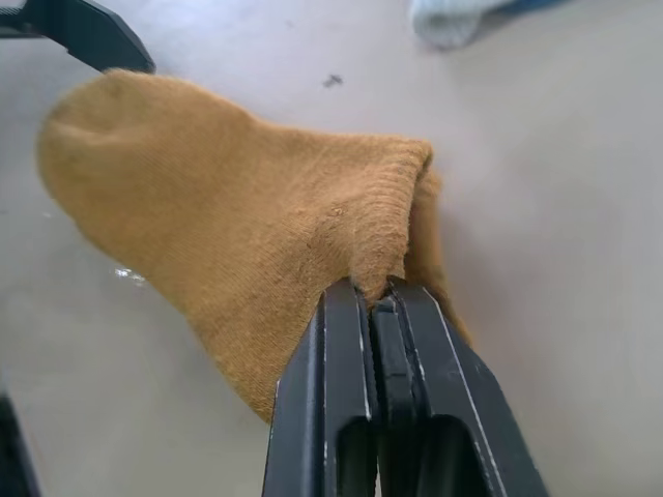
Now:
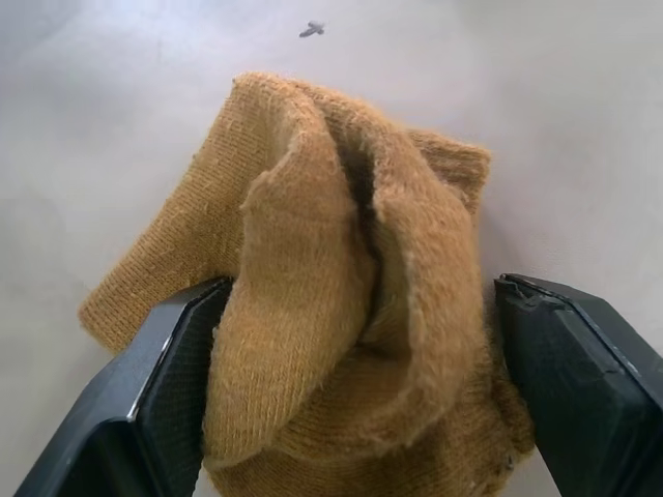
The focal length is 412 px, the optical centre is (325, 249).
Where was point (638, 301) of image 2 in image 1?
[556, 285]
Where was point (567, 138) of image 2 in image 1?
[512, 171]
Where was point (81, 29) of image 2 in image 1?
hidden
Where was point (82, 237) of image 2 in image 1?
hidden
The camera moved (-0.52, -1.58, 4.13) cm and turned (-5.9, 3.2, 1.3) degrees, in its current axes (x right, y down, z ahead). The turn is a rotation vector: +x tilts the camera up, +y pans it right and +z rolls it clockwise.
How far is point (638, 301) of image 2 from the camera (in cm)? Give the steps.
Same point in image 1: (556, 285)
Lens distortion: small
Corrected for the turn = (556, 285) rotated by (5.9, -3.2, -1.3) degrees = (526, 237)
Parallax in x = 526 - 638 = -112 px
Pixels from centre = 526 - 325 = 201 px
Depth = (focal length * move right - pixels from centre * move ahead) / parallax = (412 * (-0.52) - 201 * 4.13) / (-112) = (-214.24 - 830.13) / (-112) = -1044.37 / (-112) = 9.3 cm
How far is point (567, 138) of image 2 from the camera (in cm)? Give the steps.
Same point in image 1: (512, 171)
Lens distortion: small
Corrected for the turn = (512, 171) rotated by (5.9, -3.2, -1.3) degrees = (487, 124)
Parallax in x = 487 - 567 = -80 px
Pixels from centre = 487 - 325 = 162 px
Depth = (focal length * move right - pixels from centre * move ahead) / parallax = (412 * (-0.52) - 162 * 4.13) / (-80) = (-214.24 - 669.06) / (-80) = -883.3 / (-80) = 11.0 cm
